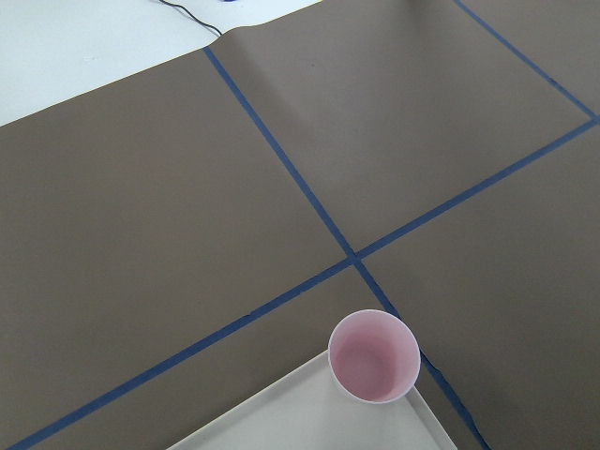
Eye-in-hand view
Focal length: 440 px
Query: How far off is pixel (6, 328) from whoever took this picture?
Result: 45.3 cm
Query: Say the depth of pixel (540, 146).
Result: 56.8 cm
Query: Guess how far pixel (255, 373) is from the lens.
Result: 43.5 cm
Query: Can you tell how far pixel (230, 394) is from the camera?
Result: 42.6 cm
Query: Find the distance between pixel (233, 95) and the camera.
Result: 60.4 cm
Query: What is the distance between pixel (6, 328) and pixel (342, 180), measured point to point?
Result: 40.5 cm
